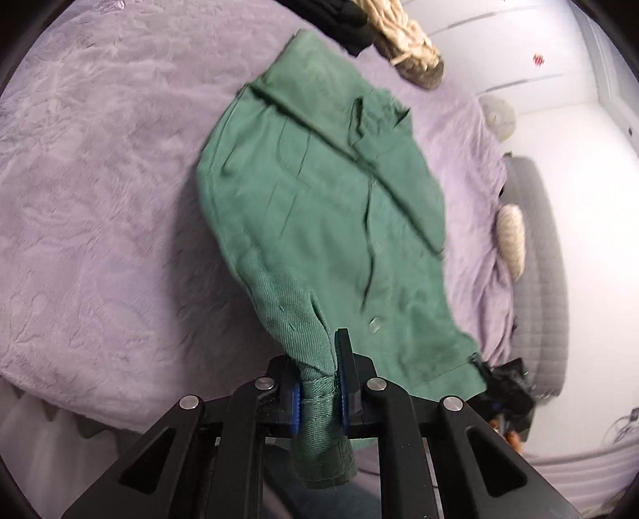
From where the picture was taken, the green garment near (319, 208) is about 27 centimetres away.
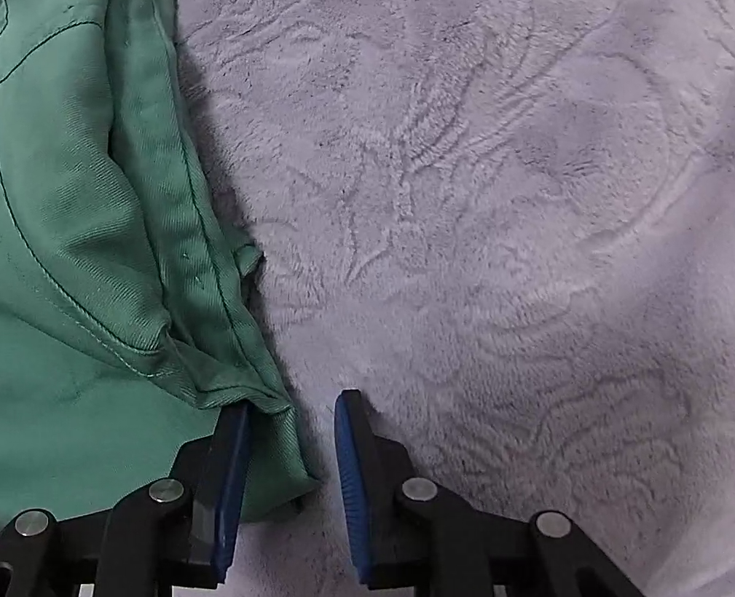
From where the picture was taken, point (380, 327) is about 11 centimetres away.
